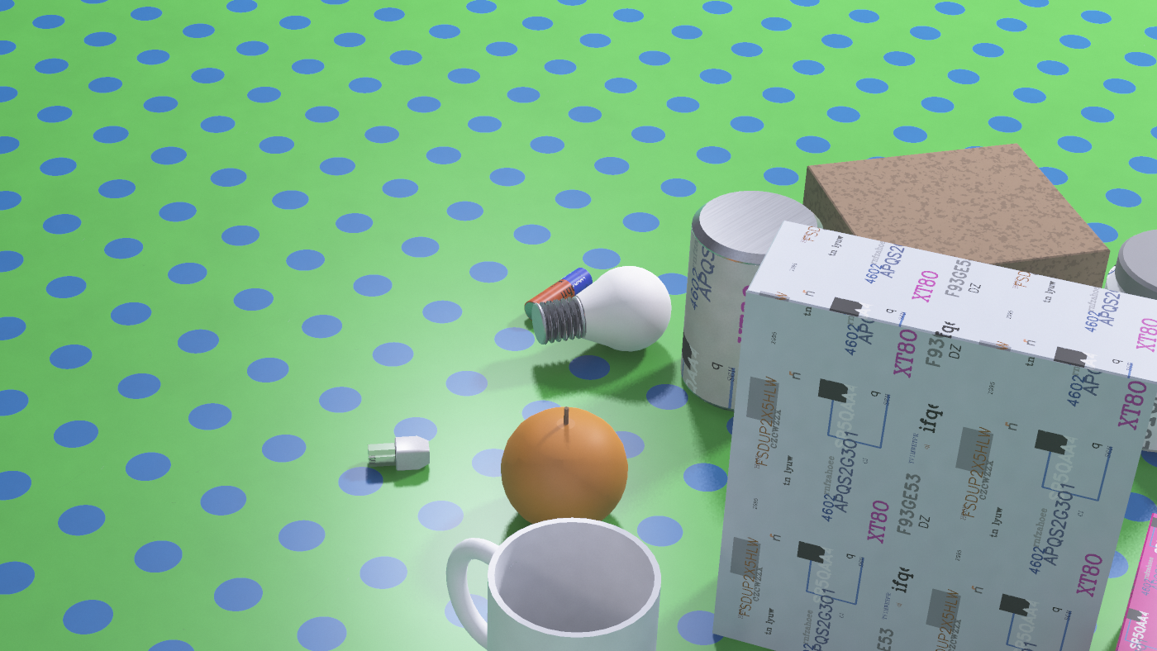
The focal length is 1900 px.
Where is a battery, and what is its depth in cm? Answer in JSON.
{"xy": [562, 289], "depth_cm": 117.2}
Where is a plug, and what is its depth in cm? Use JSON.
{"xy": [400, 453], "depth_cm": 103.9}
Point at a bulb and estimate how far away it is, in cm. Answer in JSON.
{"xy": [608, 311], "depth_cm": 111.2}
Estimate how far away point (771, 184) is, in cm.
130.7
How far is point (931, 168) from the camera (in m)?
1.20
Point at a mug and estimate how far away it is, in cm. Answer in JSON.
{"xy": [561, 589], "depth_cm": 89.9}
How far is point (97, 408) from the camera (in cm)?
108.3
